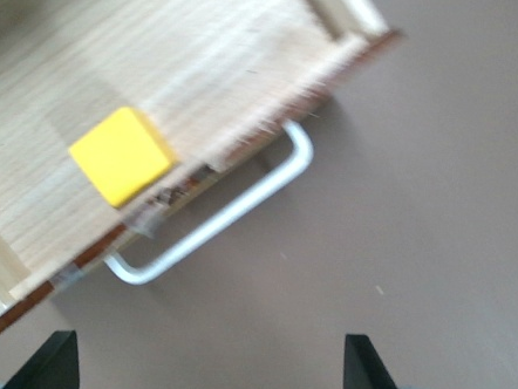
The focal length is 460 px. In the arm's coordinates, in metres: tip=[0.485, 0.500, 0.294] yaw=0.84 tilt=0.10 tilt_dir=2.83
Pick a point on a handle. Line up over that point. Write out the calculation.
Handle: pixel (291, 169)
Spot straight below the gripper: (245, 232)
Gap right in the picture ≈ 0.038 m
Gap up in the picture ≈ 0.064 m
Picture right, in the arm's axes = (cos(yaw), sin(yaw)) = (cos(0.84), sin(0.84)) = (0.667, 0.745)
Picture up, in the arm's axes = (-sin(yaw), cos(yaw)) = (-0.745, 0.667)
Move = gap right * picture right + gap up * picture up = 0.038 * (0.667, 0.745) + 0.064 * (-0.745, 0.667) = (-0.022, 0.071) m
Goal = tip + move = (0.485, 0.500) + (-0.022, 0.071) = (0.463, 0.571) m
Distance to move = sqrt((-0.022)^2 + 0.071^2) = 0.074 m
Lined up before the move (within 0.02 m)? 0.074 >= 0.02, so no
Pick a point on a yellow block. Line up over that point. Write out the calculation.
Yellow block: pixel (123, 154)
Spot straight below the gripper: (245, 232)
Gap right in the picture ≈ -0.071 m
Gap up in the picture ≈ 0.075 m
Picture right, in the arm's axes = (cos(yaw), sin(yaw)) = (cos(0.84), sin(0.84)) = (0.667, 0.745)
Picture up, in the arm's axes = (-sin(yaw), cos(yaw)) = (-0.745, 0.667)
Move = gap right * picture right + gap up * picture up = -0.071 * (0.667, 0.745) + 0.075 * (-0.745, 0.667) = (-0.103, -0.003) m
Goal = tip + move = (0.485, 0.500) + (-0.103, -0.003) = (0.382, 0.497) m
Distance to move = sqrt((-0.103)^2 + (-0.003)^2) = 0.103 m
Lined up before the move (within 0.02 m)? 0.103 >= 0.02, so no
